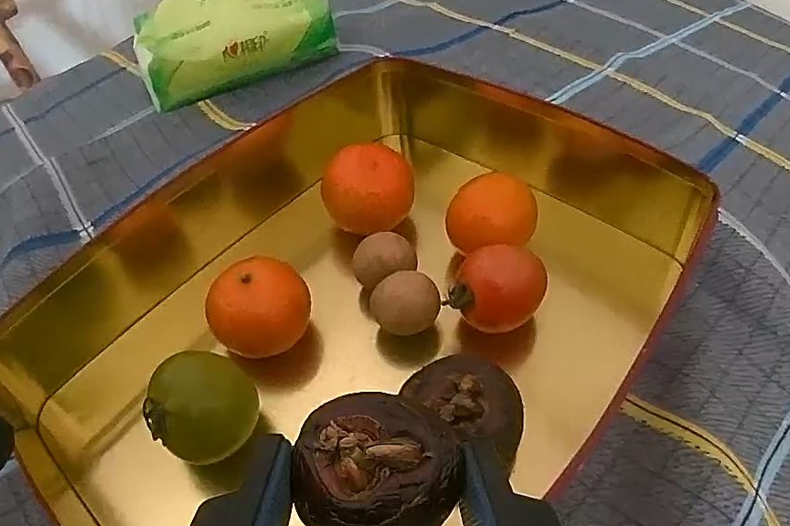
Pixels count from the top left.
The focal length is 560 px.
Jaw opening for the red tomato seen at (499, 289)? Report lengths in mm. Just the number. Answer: 31
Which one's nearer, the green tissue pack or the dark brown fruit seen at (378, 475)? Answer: dark brown fruit
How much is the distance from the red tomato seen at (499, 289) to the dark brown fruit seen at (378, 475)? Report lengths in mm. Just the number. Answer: 100
